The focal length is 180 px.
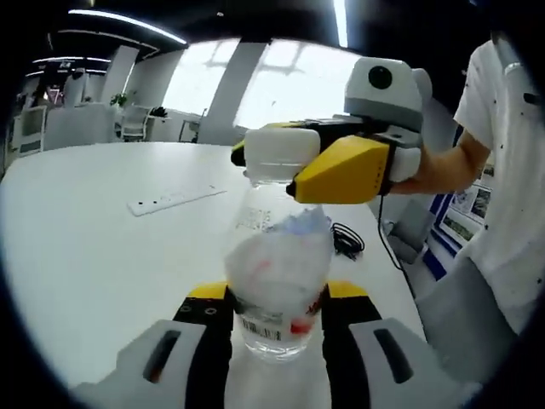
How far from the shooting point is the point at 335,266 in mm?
334

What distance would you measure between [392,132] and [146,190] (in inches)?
17.28

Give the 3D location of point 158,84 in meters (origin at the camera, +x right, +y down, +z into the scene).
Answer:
(-3.083, -3.057, 3.122)

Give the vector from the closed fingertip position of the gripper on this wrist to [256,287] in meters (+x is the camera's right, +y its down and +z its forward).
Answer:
(-0.007, -0.012, -0.049)

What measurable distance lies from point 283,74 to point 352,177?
2981mm

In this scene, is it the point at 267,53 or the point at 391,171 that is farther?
the point at 267,53

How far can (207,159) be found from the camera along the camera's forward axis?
744mm

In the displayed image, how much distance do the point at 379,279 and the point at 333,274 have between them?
13.3 centimetres

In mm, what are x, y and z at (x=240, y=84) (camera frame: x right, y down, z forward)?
(-613, -1951, 2465)

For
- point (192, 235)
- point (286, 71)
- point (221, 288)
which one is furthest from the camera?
point (286, 71)

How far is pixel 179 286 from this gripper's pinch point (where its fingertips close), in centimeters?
13.3

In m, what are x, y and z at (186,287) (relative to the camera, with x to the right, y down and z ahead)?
(-0.109, 0.101, 0.176)

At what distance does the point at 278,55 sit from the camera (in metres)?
2.231

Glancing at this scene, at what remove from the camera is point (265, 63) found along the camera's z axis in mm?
2330

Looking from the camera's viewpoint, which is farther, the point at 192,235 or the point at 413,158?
the point at 192,235

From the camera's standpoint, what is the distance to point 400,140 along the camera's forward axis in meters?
0.084

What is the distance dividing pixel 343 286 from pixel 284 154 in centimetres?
8.0

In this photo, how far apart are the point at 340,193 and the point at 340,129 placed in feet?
0.285

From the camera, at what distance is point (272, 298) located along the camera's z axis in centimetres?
7.4

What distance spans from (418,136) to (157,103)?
16.431ft

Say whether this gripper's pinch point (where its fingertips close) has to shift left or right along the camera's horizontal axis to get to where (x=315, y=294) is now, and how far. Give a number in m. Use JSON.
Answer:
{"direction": "right", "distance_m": 0.021}

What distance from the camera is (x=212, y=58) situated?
259.8 centimetres

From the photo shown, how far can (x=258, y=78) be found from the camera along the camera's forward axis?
7.964 ft

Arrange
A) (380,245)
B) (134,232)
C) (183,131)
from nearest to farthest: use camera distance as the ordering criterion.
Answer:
(134,232), (380,245), (183,131)

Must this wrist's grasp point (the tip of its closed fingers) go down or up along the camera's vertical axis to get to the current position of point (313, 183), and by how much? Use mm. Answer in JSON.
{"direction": "up", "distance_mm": 57}

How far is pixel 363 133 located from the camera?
0.437ft
